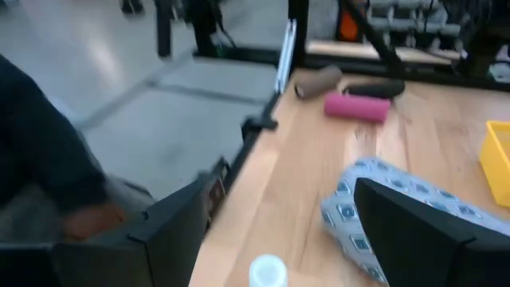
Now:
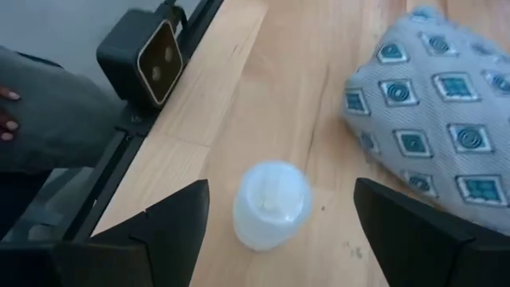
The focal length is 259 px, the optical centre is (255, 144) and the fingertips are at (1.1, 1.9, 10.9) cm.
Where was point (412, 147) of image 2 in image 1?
[361, 246]
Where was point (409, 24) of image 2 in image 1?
[351, 170]
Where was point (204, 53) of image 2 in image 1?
[239, 184]
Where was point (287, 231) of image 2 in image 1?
out of view
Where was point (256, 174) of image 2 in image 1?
[257, 262]
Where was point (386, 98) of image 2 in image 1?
[342, 215]
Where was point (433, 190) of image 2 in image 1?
[382, 277]
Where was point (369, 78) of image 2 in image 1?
[331, 203]
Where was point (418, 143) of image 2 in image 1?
[364, 244]
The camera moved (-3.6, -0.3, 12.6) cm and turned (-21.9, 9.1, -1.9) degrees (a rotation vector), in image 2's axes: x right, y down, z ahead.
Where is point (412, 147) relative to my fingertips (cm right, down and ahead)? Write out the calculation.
In image 1: (361, 246)
Lens distortion: small
With the camera's turn undone = (361, 246) rotated by (21.9, -9.1, 1.9) degrees = (308, 142)
Parallax in x = 308 − 412 = -104 px
Pixels from centre = 308 − 255 = 53 px
Depth = (focal length × move right − pixels from centre × move ahead) / parallax = (259 × (-3.6) − 53 × 12.6) / (-104) = (-932.4 − 667.8) / (-104) = -1600.2 / (-104) = 15.4 cm
Right of the camera = (x − centre x) × depth / focal length = (412 − 255) × 15.4 / 259 = 9.3 cm
Down from the camera = (y − centre y) × depth / focal length = (147 − 144) × 15.4 / 259 = 0.2 cm
From the fingertips = (right, down, depth) − fingertips = (9.3, 0.2, 15.4) − (1.1, 1.9, 10.9) = (8.2, -1.7, 4.5) cm
Is that point where the fingertips would close? no
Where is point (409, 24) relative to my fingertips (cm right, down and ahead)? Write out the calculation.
In image 1: (351, 170)
Lens distortion: small
With the camera's turn undone = (351, 170) rotated by (21.9, -9.1, 1.9) degrees = (309, 72)
Parallax in x = 309 − 409 = -100 px
Pixels from centre = 309 − 255 = 54 px
Depth = (focal length × move right − pixels from centre × move ahead) / parallax = (259 × (-3.6) − 54 × 12.6) / (-100) = (-932.4 − 680.4) / (-100) = -1612.8 / (-100) = 16.1 cm
Right of the camera ≈ 9.7 cm
Down from the camera ≈ -7.6 cm
From the fingertips = (right, down, depth) − fingertips = (9.7, -7.6, 16.1) − (1.1, 1.9, 10.9) = (8.6, -9.5, 5.2) cm
Is that point where the fingertips would close? no
